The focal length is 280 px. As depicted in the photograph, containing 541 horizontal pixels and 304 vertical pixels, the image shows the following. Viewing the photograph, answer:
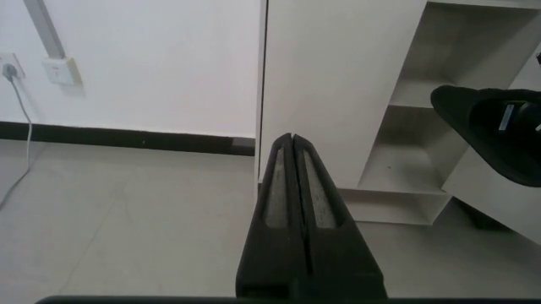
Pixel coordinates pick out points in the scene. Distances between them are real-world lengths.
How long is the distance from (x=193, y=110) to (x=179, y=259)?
41.0 cm

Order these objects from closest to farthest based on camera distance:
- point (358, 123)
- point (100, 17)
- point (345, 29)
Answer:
point (345, 29), point (358, 123), point (100, 17)

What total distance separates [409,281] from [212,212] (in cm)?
50.2

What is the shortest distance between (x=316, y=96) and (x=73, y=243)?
63.8cm

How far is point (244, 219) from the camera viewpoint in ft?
2.316

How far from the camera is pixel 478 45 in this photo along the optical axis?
57.0cm

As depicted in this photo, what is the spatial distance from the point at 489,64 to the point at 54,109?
1.107 meters

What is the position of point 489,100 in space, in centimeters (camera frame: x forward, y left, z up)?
(33.4, -27.5, 6.9)

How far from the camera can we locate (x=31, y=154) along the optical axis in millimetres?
819

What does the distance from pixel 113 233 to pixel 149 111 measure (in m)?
0.351

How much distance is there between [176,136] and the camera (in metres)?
0.841

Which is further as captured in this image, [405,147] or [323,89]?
[405,147]

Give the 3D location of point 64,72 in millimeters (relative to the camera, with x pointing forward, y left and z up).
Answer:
(712, 532, 218)

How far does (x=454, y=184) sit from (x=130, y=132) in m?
0.882

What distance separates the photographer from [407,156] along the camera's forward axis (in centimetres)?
73.1

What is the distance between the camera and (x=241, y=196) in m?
0.761

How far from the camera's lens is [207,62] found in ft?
2.347

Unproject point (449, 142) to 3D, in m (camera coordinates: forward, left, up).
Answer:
(0.638, -0.429, 0.030)

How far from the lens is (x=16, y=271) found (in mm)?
580

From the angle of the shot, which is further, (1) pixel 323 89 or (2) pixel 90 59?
(2) pixel 90 59

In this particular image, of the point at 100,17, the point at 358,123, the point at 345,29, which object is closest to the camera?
the point at 345,29

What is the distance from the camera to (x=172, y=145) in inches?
33.90

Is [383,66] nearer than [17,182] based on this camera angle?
Yes
